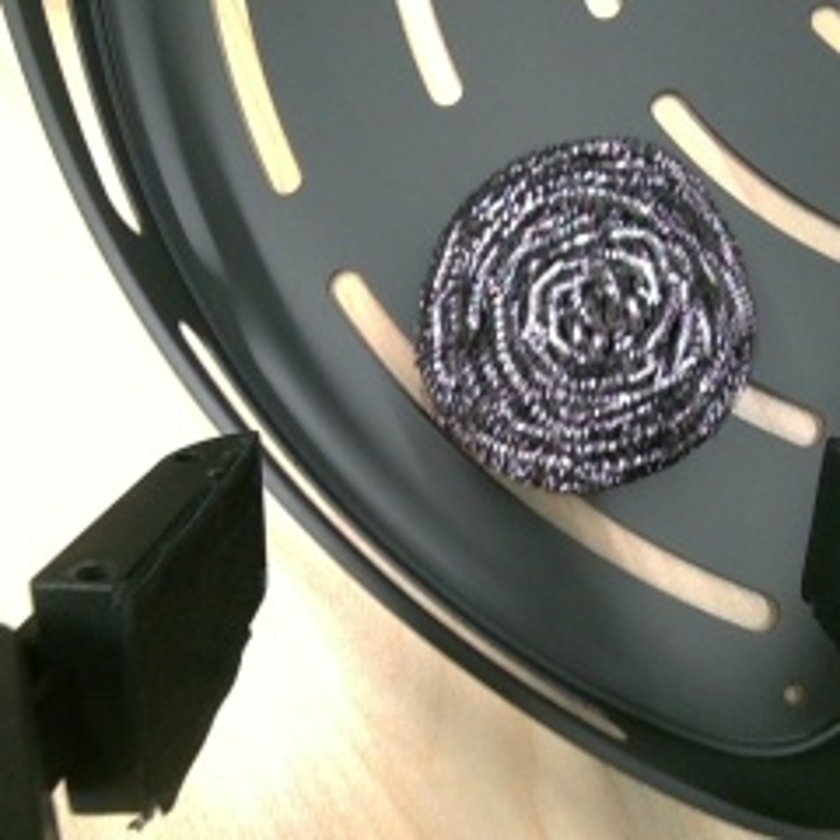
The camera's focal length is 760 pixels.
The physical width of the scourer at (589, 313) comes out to 0.058m.
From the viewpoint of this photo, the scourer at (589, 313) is 0.126m away.
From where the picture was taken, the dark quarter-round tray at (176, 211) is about 0.166m away.
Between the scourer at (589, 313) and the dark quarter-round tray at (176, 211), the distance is 0.097m.
